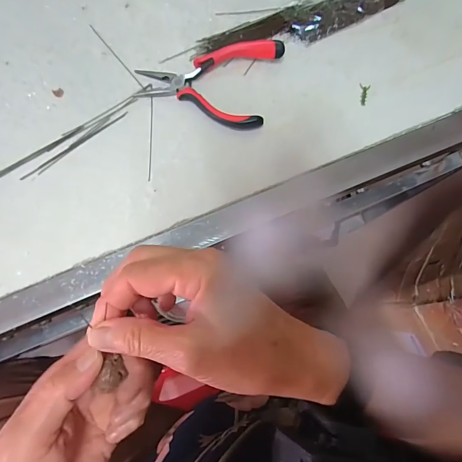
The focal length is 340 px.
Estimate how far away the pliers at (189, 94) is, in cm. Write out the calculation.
Edges: (136, 95), (284, 45)
Actual span parallel to the image plane ≈ 15.1 cm
Span in pixels = √((284 - 136)² + (95 - 45)²) = 156 px
Distance from the camera = focal length · actual span / span in pixels = 340 · 15.1 / 156 = 32.9 cm
